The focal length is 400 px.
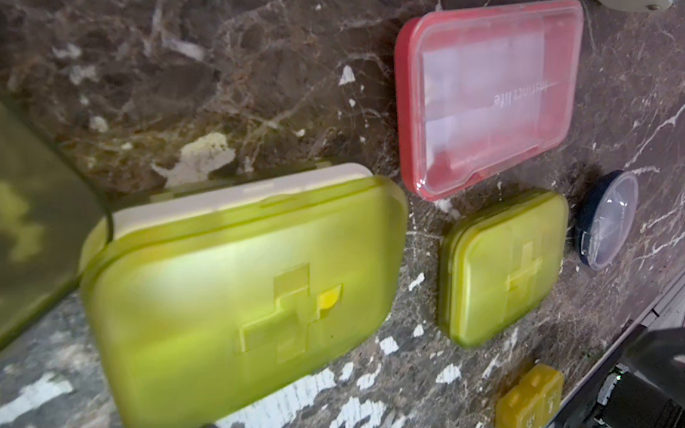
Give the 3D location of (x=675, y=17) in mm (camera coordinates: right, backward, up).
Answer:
(263, -287, 146)

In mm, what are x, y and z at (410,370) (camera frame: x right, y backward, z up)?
(40, -225, -84)

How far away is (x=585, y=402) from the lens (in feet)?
1.315

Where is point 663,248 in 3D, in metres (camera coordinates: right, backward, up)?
(0.396, -0.445, -0.040)

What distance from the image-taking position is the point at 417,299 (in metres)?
0.211

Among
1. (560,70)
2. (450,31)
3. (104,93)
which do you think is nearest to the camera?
(104,93)

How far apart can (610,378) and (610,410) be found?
0.105 feet

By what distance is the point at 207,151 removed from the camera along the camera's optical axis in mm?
132

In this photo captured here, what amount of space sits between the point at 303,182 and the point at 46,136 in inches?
2.60

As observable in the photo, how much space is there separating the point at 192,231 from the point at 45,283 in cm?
4.3

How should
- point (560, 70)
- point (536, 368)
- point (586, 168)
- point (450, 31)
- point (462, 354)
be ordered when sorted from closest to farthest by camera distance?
1. point (450, 31)
2. point (560, 70)
3. point (462, 354)
4. point (586, 168)
5. point (536, 368)

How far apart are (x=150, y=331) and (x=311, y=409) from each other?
103 mm

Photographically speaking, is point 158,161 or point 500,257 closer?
point 158,161

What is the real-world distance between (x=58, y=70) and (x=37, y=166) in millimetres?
23

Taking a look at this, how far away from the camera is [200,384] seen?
12.4 centimetres

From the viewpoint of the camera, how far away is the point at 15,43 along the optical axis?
103 millimetres

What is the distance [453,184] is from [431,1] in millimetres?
70

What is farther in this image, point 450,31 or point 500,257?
point 500,257

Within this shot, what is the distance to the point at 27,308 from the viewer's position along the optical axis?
0.120 metres

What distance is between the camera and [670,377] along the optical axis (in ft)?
0.457

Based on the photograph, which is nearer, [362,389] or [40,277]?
[40,277]

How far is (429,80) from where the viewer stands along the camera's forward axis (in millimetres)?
146

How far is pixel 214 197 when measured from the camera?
4.83 inches
